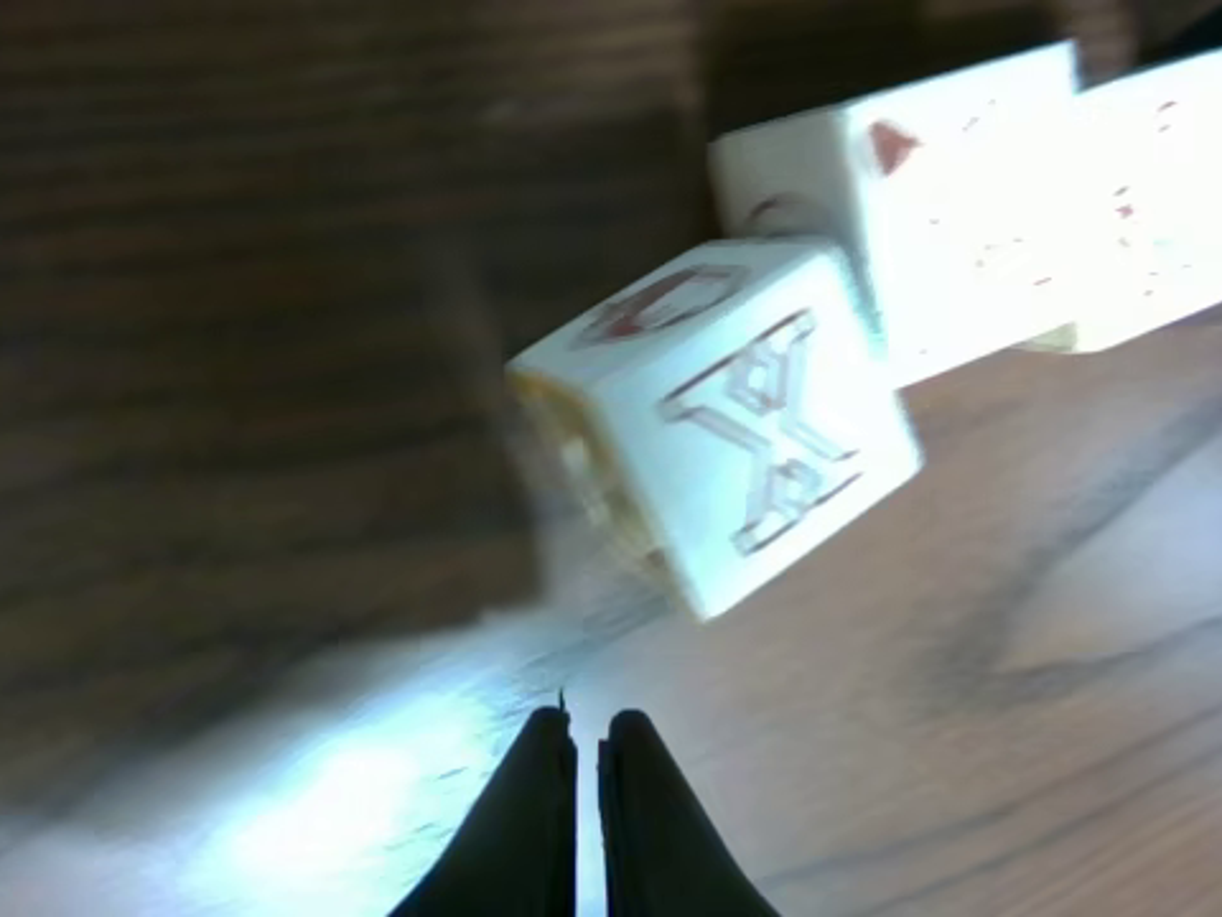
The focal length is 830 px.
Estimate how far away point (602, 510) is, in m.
0.104
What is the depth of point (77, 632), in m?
0.094
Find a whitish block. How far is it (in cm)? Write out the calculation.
Pixel: (925, 169)
Edge pixels: (887, 92), (960, 363)
Size in pixels = sqrt((960 - 887)**2 + (363 - 92)**2) = 281 px
Physical size ~ 3.1 cm
Depth = focal length * physical size / size in pixels = 830 * 3.1 / 281 = 9.2 cm
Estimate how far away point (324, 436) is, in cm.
9.9
